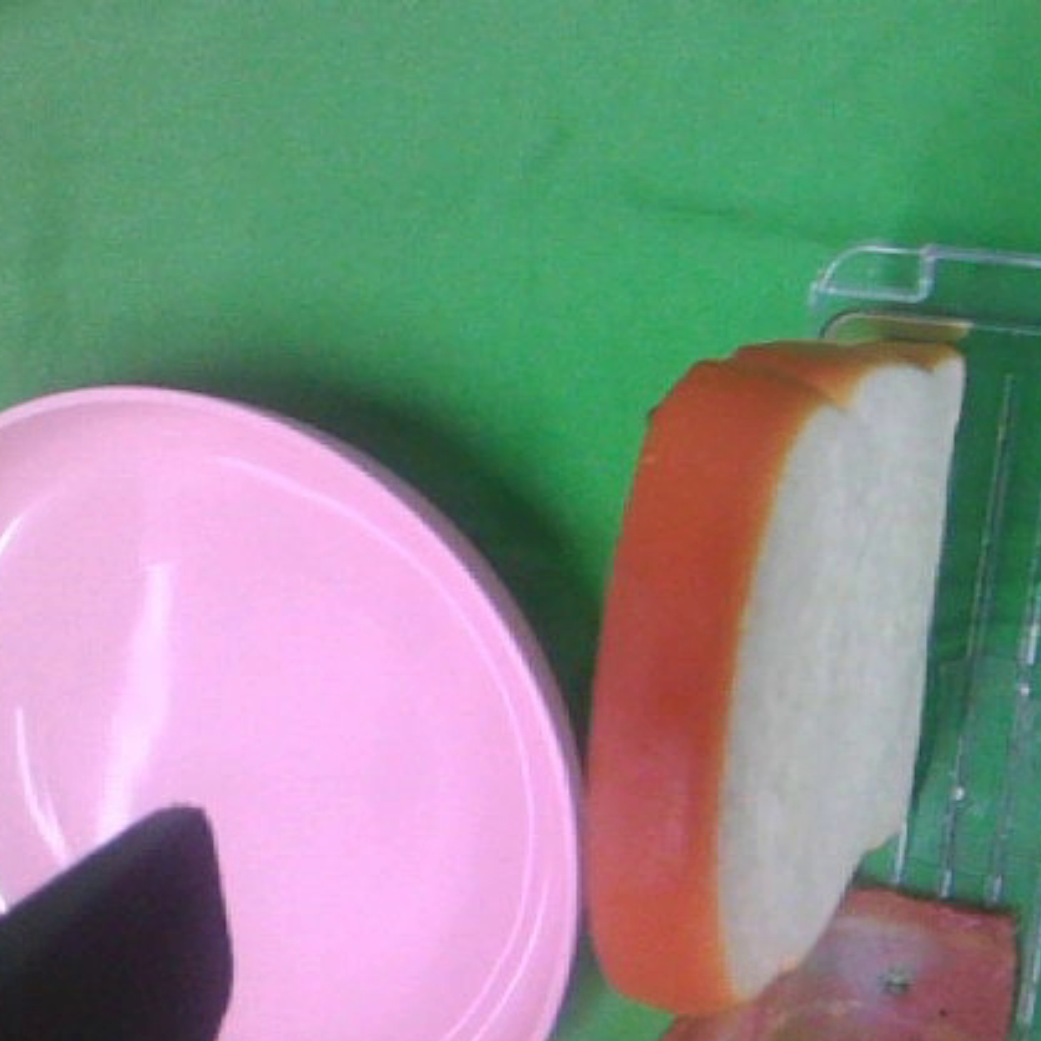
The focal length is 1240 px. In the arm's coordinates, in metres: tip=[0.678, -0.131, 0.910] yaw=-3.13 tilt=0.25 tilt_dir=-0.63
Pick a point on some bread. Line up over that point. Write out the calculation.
Bread: pixel (791, 657)
Where the gripper would land: (726, 754)
Gap right in the picture ~ 0.005 m
Gap up in the picture ~ 0.007 m
Picture right, in the arm's axes = (cos(yaw), sin(yaw)) = (cos(-3.13), sin(-3.13)) = (-1.000, -0.012)
Picture up, in the arm's axes = (-sin(yaw), cos(yaw)) = (0.012, -1.000)
Move = gap right * picture right + gap up * picture up = 0.005 * (-1.000, -0.012) + 0.007 * (0.012, -1.000) = (-0.005, -0.007) m
New position = tip + move = (0.678, -0.131) + (-0.005, -0.007) = (0.673, -0.138) m
Length of the move = sqrt((-0.005)**2 + (-0.007)**2) = 0.009 m
Already lined up (within 0.02 m)? 0.009 < 0.02, so yes
